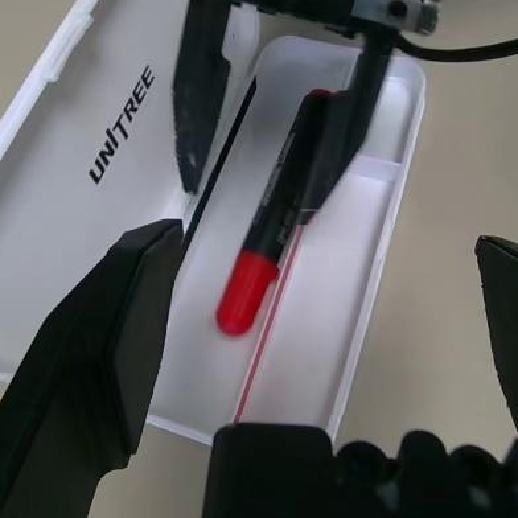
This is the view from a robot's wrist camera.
The physical width of the red marker comes out to 1.7cm.
